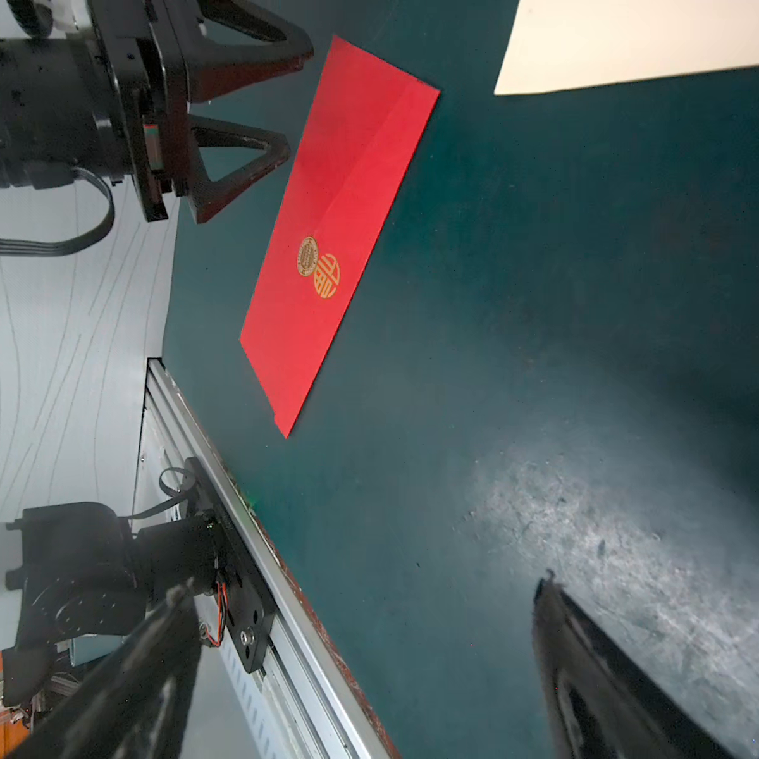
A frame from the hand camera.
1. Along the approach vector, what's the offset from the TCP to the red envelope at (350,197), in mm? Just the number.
203
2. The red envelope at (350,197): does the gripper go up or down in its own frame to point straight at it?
up
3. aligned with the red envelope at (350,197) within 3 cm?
No
